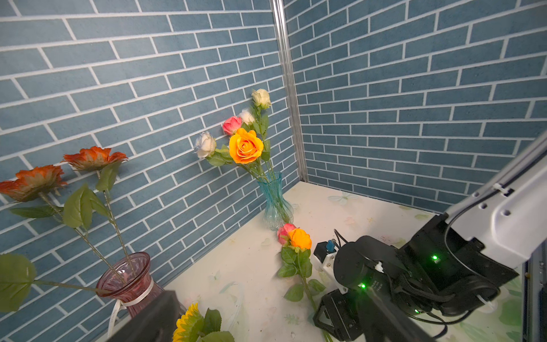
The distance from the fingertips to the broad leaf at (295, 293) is 17.6 inches.
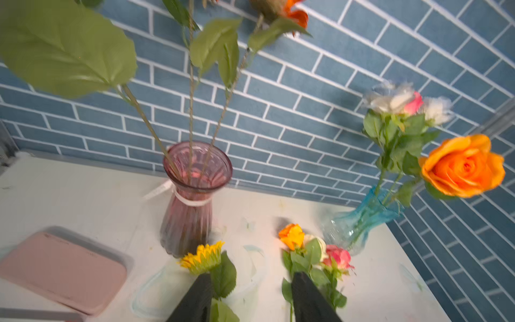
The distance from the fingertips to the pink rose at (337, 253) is 17.6 inches.
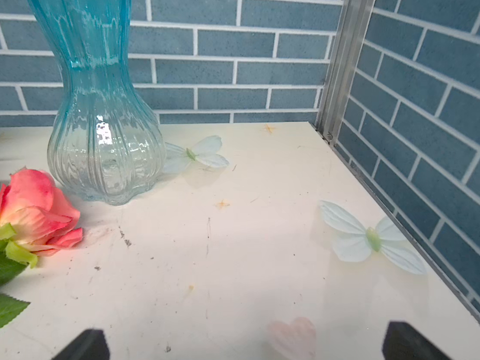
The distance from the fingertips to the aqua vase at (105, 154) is 9.0 inches.
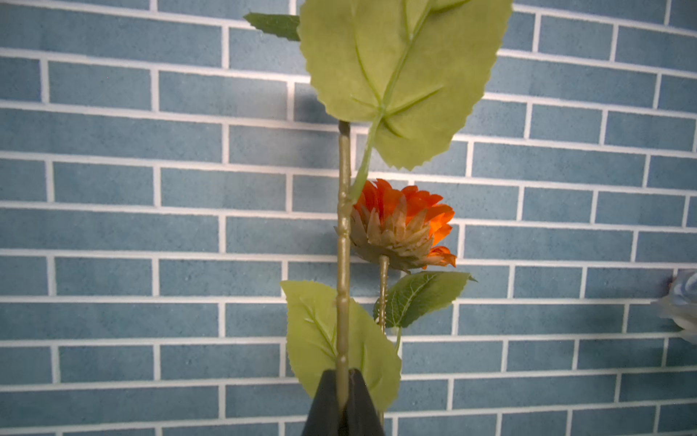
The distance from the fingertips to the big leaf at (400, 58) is 4.1 inches.
